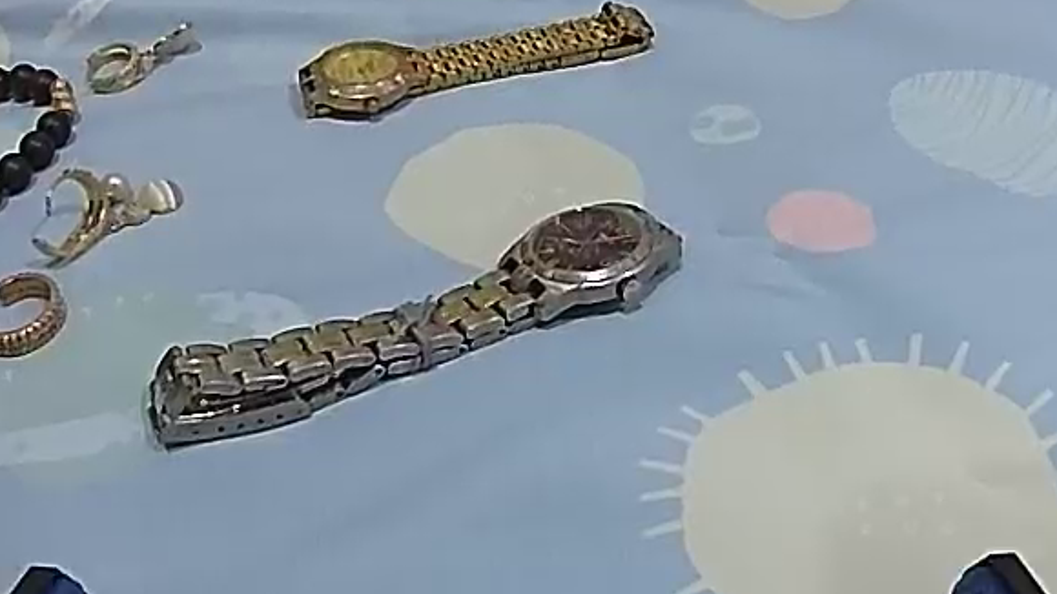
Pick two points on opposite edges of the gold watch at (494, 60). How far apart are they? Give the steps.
True span ≈ 8.0 cm
Edge pixels: (297, 91), (652, 37)
Span in pixels = sqrt((652 - 297)^2 + (91 - 37)^2) = 359 px
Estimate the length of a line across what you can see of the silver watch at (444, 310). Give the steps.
True span ≈ 9.4 cm
Edge pixels: (147, 410), (676, 233)
Span in pixels = sqrt((676 - 147)^2 + (410 - 233)^2) = 558 px
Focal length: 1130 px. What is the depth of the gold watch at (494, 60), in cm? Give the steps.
Depth = focal length * true span / span in pixels = 1130 * 8.0 / 359 = 25.2 cm
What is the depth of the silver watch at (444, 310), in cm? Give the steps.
Depth = focal length * true span / span in pixels = 1130 * 9.4 / 558 = 19.0 cm
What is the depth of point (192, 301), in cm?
19.7
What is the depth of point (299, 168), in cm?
22.4
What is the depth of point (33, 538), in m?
0.159
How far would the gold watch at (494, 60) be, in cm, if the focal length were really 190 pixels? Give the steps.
Depth = focal length * true span / span in pixels = 190 * 8.0 / 359 = 4.2 cm
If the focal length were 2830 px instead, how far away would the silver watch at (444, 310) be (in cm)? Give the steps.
Depth = focal length * true span / span in pixels = 2830 * 9.4 / 558 = 47.7 cm
